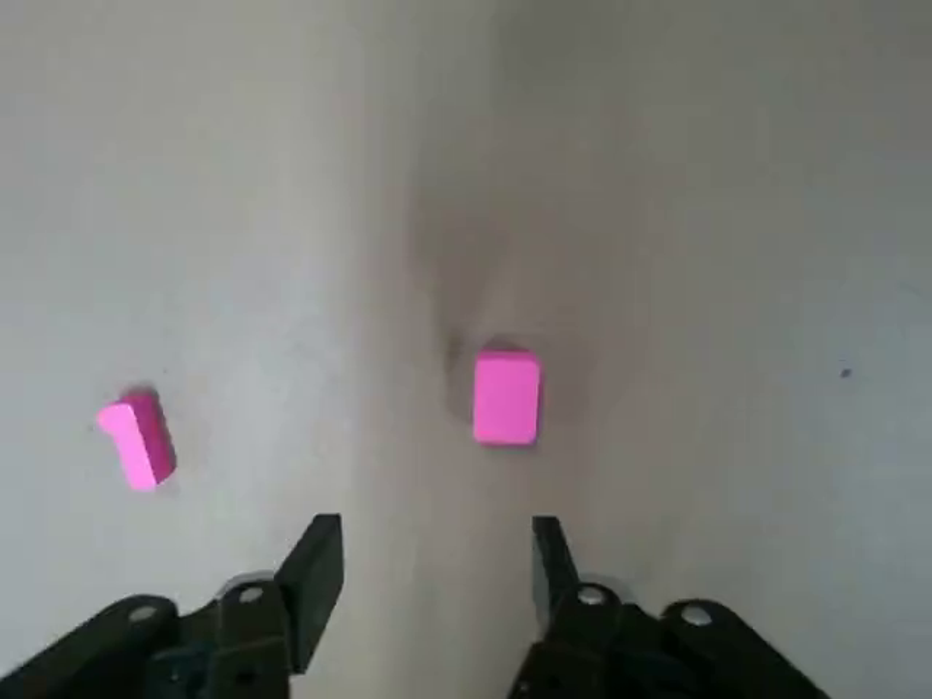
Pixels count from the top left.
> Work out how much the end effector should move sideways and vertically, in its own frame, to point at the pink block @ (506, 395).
right by 2.1 centimetres and up by 3.0 centimetres
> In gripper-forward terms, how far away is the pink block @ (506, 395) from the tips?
approx. 5.7 centimetres
